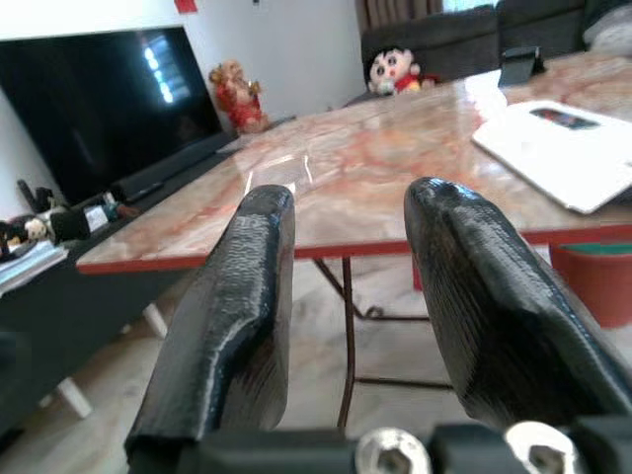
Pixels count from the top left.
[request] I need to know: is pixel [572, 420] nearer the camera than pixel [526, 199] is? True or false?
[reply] true
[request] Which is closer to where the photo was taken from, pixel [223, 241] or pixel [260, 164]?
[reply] The nearer one is pixel [223, 241].
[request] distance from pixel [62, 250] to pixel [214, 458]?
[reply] Close to 137.5 cm.
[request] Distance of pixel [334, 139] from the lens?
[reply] It's about 80.1 cm away.
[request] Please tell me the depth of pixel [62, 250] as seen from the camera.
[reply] Pixel [62, 250] sits about 120.3 cm away.
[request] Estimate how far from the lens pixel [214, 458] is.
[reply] About 5.3 cm.
